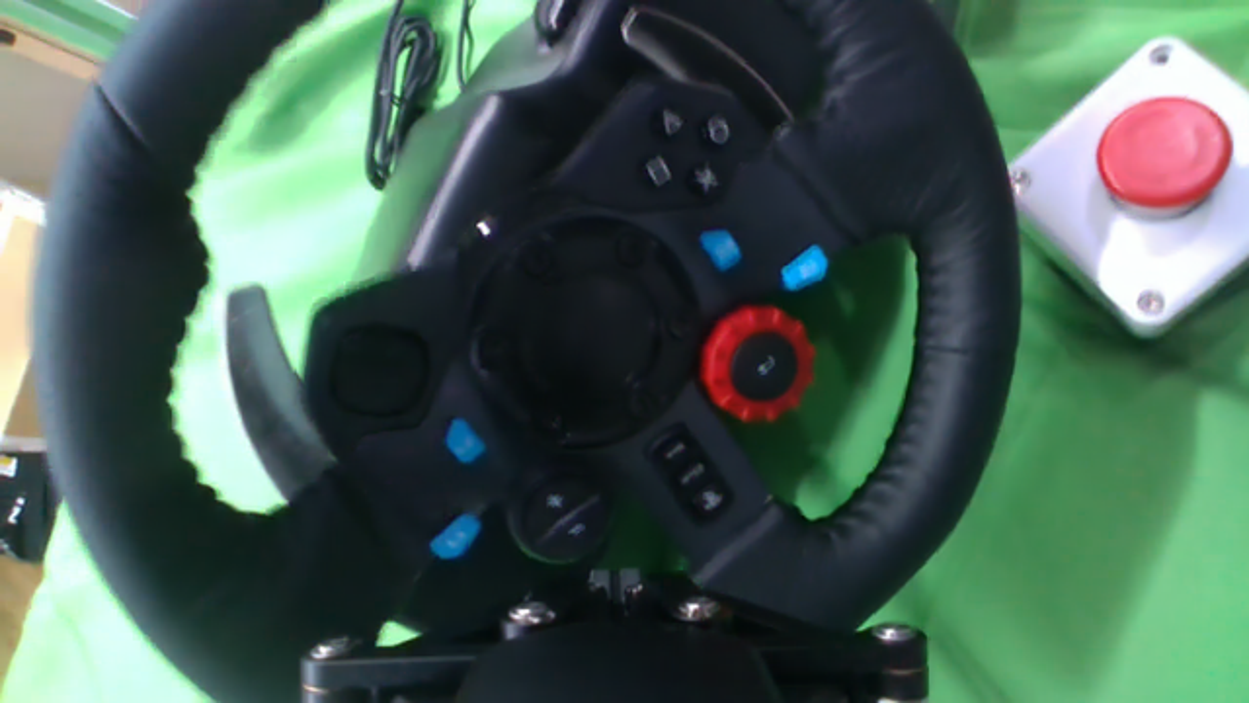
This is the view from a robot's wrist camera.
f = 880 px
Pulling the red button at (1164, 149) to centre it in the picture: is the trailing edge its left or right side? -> Right.
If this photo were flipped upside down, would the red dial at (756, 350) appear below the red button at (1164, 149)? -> No.
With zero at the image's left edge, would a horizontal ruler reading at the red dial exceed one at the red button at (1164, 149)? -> No.
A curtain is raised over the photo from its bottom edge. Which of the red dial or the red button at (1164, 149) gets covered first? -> The red dial.
